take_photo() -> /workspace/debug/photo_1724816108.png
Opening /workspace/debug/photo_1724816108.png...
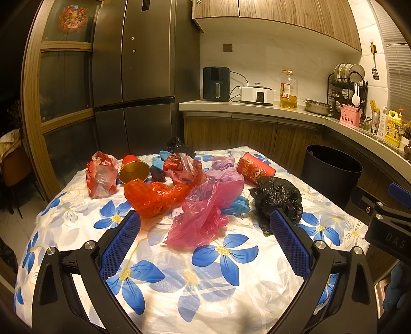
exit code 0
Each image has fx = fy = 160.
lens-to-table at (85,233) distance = 7.9 inches
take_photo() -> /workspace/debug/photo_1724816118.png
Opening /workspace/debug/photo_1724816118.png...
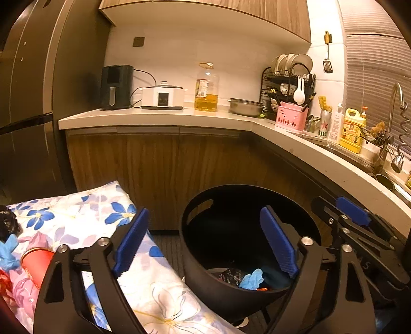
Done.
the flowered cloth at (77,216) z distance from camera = 10.3 inches
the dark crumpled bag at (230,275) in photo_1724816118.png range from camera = 13.3 inches
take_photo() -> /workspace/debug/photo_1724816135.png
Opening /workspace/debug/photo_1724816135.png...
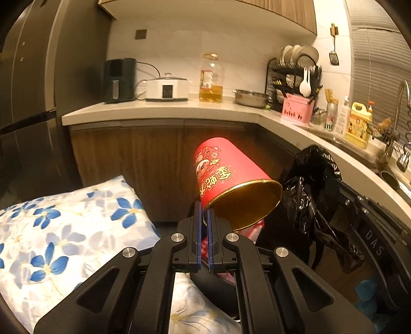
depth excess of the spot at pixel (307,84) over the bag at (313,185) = 22.5 inches
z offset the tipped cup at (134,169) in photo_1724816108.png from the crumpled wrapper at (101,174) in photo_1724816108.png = 3.1 inches
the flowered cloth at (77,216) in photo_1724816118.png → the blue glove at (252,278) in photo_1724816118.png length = 16.7 inches
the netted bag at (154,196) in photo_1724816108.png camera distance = 9.6 inches
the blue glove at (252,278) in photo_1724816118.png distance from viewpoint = 11.4 inches
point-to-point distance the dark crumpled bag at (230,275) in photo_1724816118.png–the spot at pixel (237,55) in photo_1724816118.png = 55.5 inches
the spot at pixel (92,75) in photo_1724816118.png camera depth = 29.3 inches
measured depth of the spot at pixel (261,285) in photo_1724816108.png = 6.3 inches
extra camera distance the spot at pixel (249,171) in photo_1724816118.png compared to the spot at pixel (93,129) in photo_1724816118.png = 8.0 inches
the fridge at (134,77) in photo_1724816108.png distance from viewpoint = 31.7 inches
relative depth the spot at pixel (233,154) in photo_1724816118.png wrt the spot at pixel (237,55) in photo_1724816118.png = -10.0 inches
